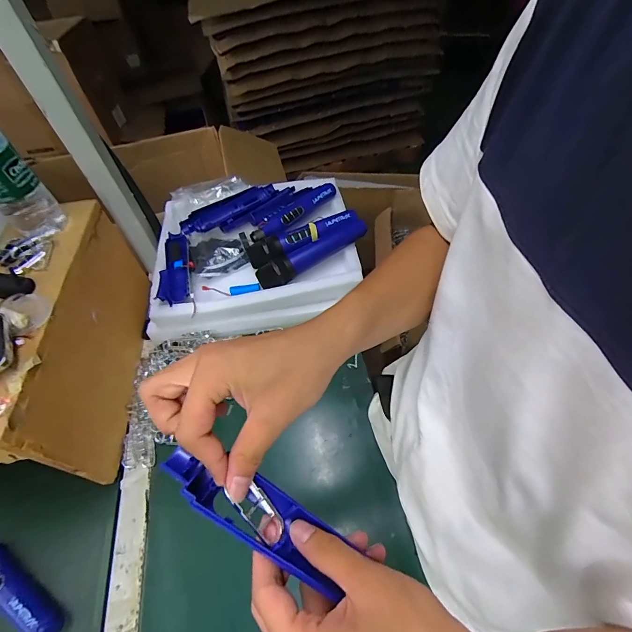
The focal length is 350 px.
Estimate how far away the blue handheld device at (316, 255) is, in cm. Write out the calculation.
Edge pixels: (258, 284), (366, 225)
Physical size ≈ 20.9 cm
Size in pixels = √((366 - 258)² + (284 - 225)²) = 123 px
Distance from the camera = focal length × physical size / size in pixels = 350 × 20.9 / 123 = 59.5 cm
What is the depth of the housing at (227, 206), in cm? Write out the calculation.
Edge pixels: (180, 229), (275, 189)
Physical size ≈ 19.9 cm
Size in pixels = √((275 - 180)² + (229 - 189)²) = 103 px
Distance from the camera = focal length × physical size / size in pixels = 350 × 19.9 / 103 = 67.6 cm
